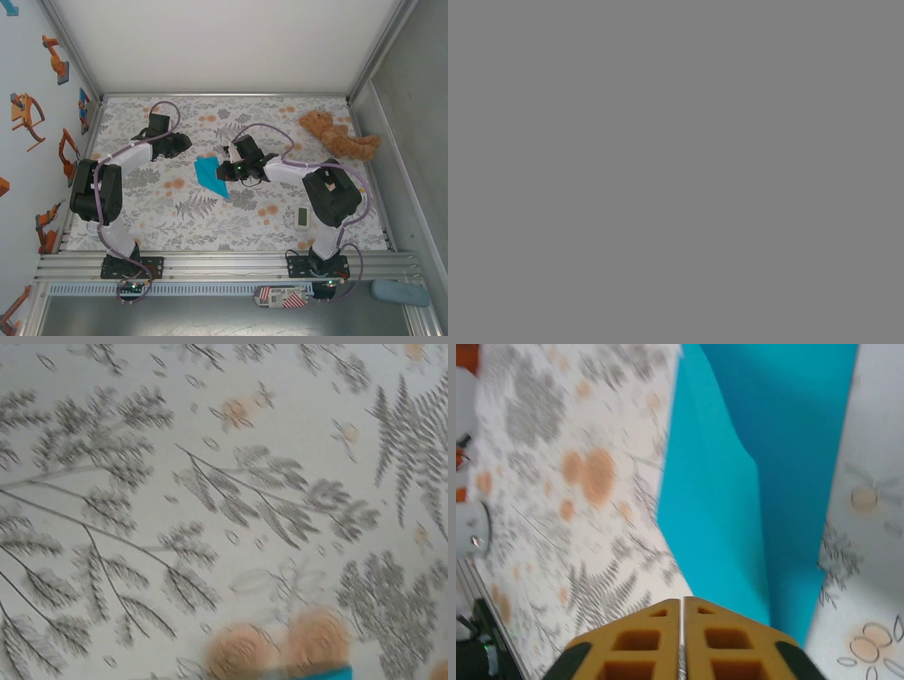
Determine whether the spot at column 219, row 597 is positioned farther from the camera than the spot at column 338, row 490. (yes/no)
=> no
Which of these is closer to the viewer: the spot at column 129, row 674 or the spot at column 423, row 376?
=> the spot at column 129, row 674
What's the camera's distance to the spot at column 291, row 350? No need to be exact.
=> 8 inches
